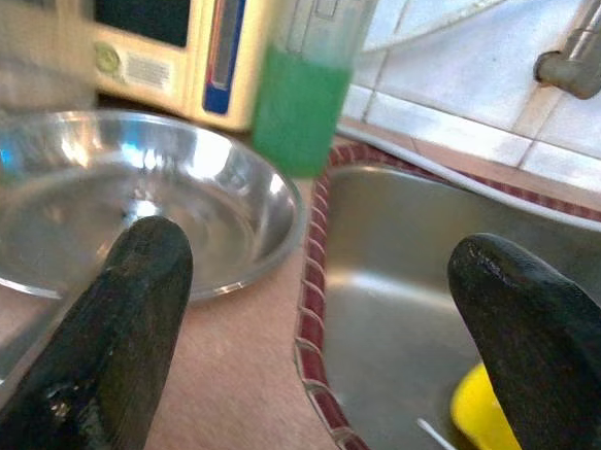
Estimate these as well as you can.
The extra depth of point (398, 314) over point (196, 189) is 191 millimetres.
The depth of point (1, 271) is 142 millimetres.
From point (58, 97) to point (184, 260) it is 223 millimetres.
